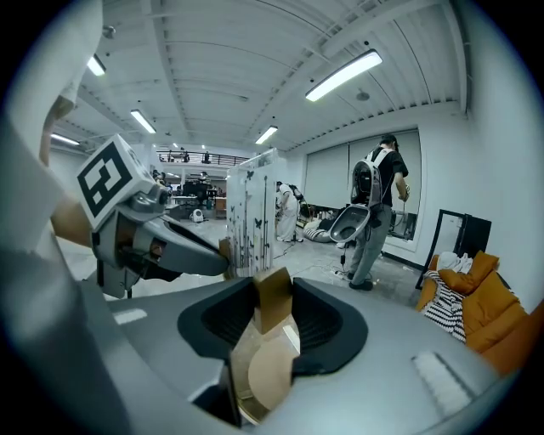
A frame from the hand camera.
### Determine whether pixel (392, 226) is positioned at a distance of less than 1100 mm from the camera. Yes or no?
No

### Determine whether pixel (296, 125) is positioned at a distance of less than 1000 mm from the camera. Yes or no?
No

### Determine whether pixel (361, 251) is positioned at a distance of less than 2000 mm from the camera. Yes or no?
Yes

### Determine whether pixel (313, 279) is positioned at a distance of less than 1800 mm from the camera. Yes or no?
Yes

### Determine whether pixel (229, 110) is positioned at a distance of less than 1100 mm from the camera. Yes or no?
No

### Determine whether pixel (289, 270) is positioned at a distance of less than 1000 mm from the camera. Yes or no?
No

